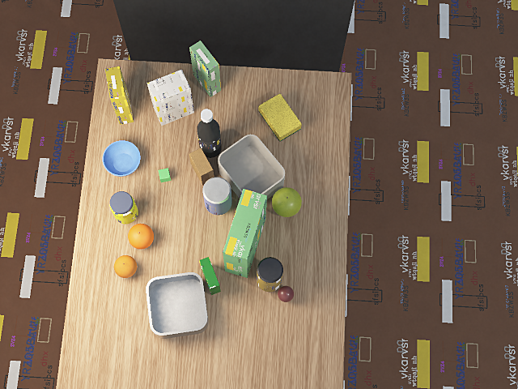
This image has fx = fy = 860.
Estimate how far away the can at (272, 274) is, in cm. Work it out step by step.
True size ≈ 6.3 cm
Edges: (256, 274), (282, 274)
Apparent size = 282 - 256 = 26 px
Depth = focal length * true size / apparent size = 860 * 6.3 / 26 = 208.4 cm
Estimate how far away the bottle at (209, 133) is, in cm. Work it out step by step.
True size ≈ 5.7 cm
Edges: (197, 135), (219, 132)
Apparent size = sqrt((219 - 197)^2 + (135 - 132)^2) = 22 px
Depth = focal length * true size / apparent size = 860 * 5.7 / 22 = 222.8 cm
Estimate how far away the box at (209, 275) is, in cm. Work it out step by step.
True size ≈ 9.6 cm
Edges: (203, 258), (216, 292)
Apparent size = sqrt((216 - 203)^2 + (292 - 258)^2) = 36 px
Depth = focal length * true size / apparent size = 860 * 9.6 / 36 = 229.3 cm
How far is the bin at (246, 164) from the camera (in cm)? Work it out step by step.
True size ≈ 17.4 cm
Edges: (231, 145), (271, 195)
Apparent size = sqrt((271 - 231)^2 + (195 - 145)^2) = 64 px
Depth = focal length * true size / apparent size = 860 * 17.4 / 64 = 233.8 cm
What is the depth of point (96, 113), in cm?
240.4
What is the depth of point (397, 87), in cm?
319.9
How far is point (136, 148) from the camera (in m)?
2.333
